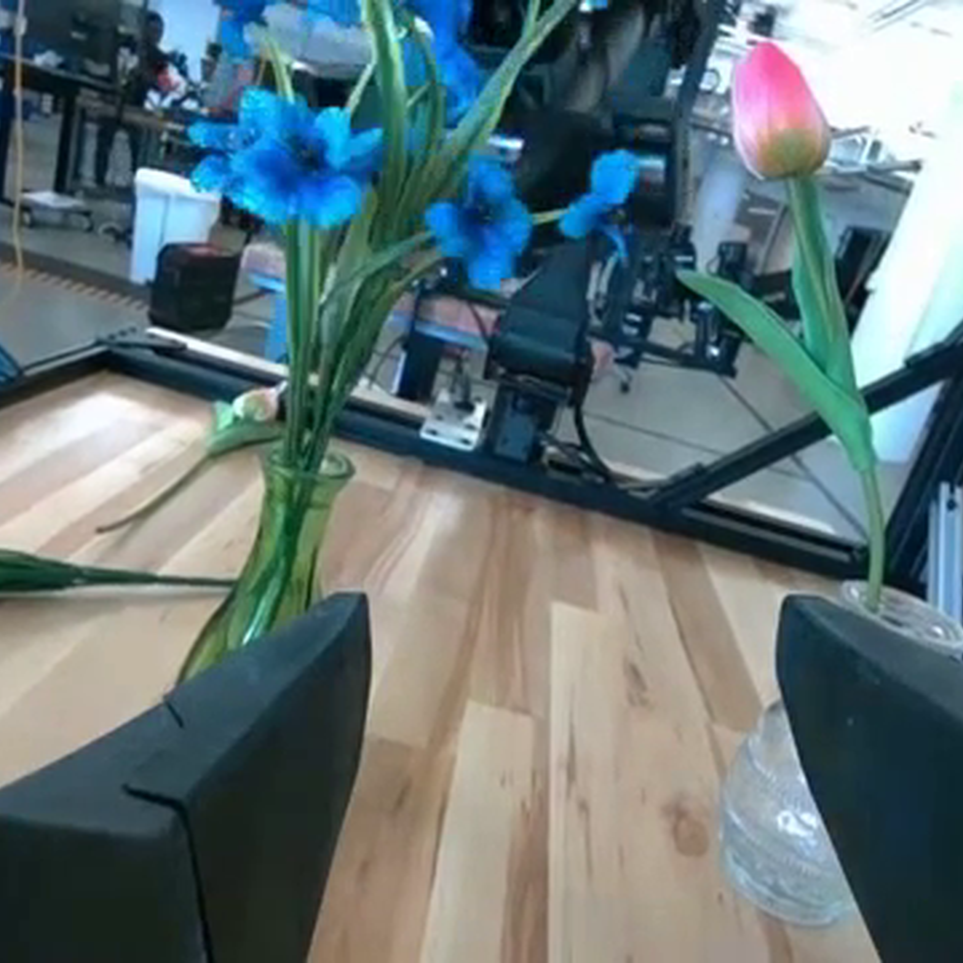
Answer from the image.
Operator: Down or up in the picture: which way must the vase at 276,589 go to end up at the leaf at 830,399?
Robot: Up.
Operator: Going by the photo, to move the vase at 276,589 to where the leaf at 830,399 is, would you go right or left?
Robot: Right.
